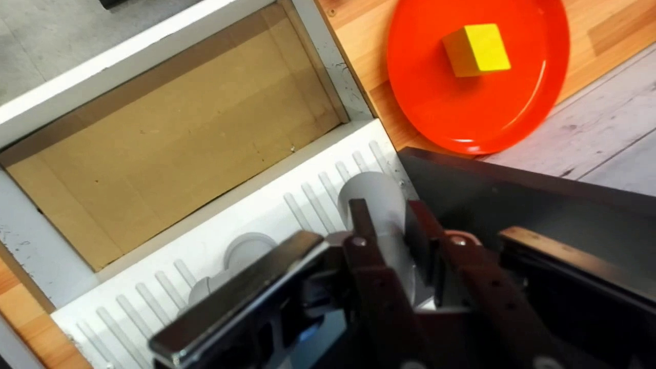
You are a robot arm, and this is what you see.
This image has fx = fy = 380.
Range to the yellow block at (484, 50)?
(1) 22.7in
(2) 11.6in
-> (2) 11.6in
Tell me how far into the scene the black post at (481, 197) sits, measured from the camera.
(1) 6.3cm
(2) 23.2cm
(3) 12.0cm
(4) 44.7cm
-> (2) 23.2cm
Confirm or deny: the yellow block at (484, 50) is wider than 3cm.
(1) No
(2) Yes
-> (2) Yes
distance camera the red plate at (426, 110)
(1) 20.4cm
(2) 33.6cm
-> (2) 33.6cm
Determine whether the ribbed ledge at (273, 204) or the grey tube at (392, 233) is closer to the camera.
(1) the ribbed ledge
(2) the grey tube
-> (2) the grey tube
